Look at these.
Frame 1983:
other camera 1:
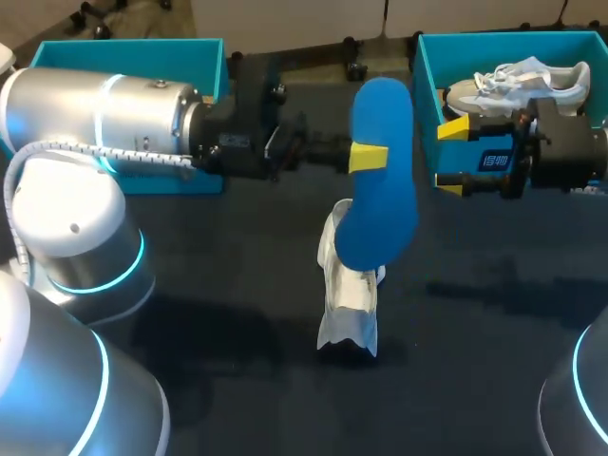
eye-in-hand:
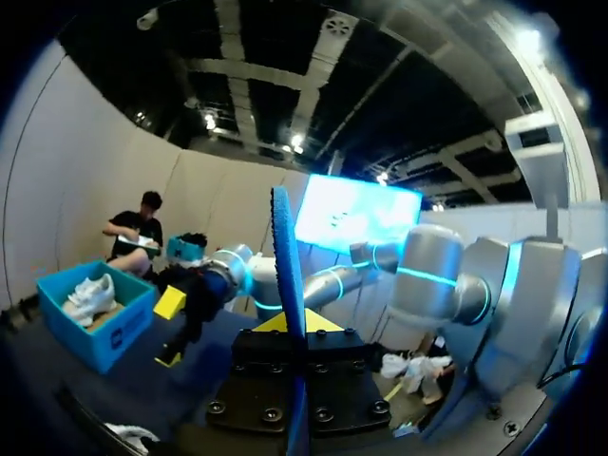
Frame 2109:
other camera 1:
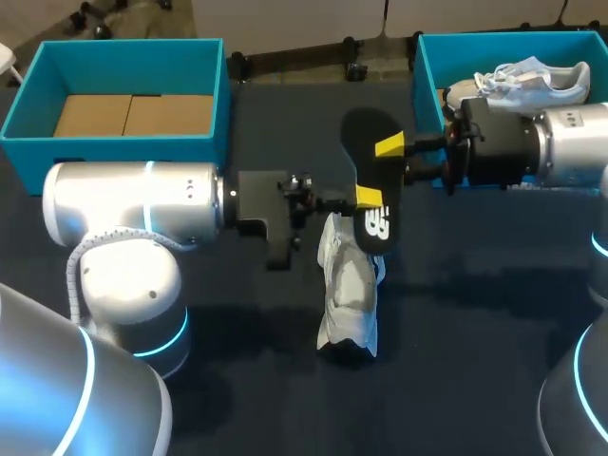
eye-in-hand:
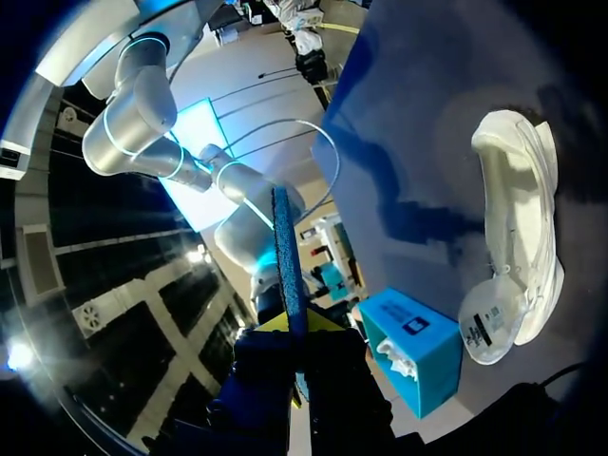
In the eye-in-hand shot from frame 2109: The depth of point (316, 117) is 1.98 m.
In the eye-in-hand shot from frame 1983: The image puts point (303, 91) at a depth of 4.25 m.
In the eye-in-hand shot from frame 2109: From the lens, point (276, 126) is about 1.91 m away.
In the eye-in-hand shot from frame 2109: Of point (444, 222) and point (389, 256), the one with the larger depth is point (389, 256).
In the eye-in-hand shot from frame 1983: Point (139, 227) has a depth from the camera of 1.39 m.
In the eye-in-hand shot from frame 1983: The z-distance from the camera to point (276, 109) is 5.18 m.
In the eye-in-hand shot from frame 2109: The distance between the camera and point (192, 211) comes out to 1.58 m.
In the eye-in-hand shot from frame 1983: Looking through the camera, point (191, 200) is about 2.19 m away.
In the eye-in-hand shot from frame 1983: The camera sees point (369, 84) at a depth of 3.54 m.
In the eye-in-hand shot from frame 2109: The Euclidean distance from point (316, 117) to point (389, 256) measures 1.95 m.
